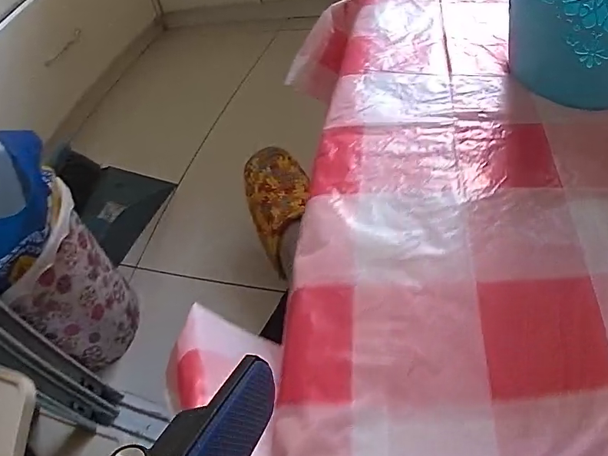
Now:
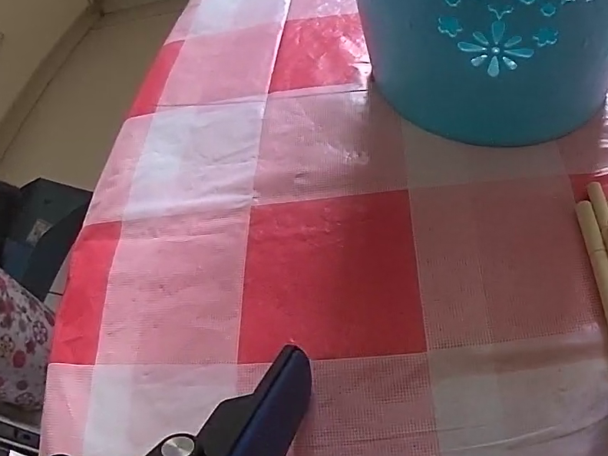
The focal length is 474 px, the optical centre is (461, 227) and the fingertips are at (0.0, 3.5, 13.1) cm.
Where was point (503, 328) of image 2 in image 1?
[598, 183]
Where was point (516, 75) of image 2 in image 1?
[599, 69]
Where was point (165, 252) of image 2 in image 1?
[401, 142]
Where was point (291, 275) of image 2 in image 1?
[485, 155]
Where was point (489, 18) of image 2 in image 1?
[591, 38]
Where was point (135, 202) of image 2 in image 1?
[371, 117]
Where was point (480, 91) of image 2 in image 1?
[579, 76]
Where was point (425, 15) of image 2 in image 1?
[560, 34]
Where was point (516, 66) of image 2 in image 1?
[600, 63]
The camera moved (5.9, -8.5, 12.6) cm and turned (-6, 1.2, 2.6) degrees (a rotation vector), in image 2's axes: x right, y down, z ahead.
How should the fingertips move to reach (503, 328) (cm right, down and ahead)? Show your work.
In image 1: (598, 183)
Lens distortion: small
With the camera's turn undone = (598, 183) rotated by (6, -1.2, -2.6) degrees = (586, 127)
Parallax in y = 127 - 328 = -201 px
Pixels from centre = 127 - 227 = -100 px
Depth = (focal length × move down - pixels from centre × move ahead) / parallax = (474 × (-8.5) - (-100) × 12.6) / (-201) = (-4029 - (-1260)) / (-201) = -2769 / (-201) = 13.8 cm
Right of the camera = (x - centre x) × depth / focal length = (503 - 461) × 13.8 / 474 = 1.2 cm
Down from the camera = (y - centre y) × depth / focal length = (328 - 227) × 13.8 / 474 = 2.9 cm
From the fingertips = (right, down, depth) - fingertips = (1.2, 2.9, 13.8) - (0.0, 3.5, 13.1) = (1.2, -0.6, 0.7) cm
Between the fingers? maybe
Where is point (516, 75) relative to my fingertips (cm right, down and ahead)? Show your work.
In image 1: (599, 69)
Lens distortion: too large to triangulate
Estimated depth ≈ 13.9 cm
Right of the camera ≈ 1.7 cm
Down from the camera ≈ -4.6 cm
From the fingertips = (right, down, depth) - fingertips = (1.7, -4.6, 13.9) - (0.0, 3.5, 13.1) = (1.7, -8.1, 0.8) cm
Between the fingers? no
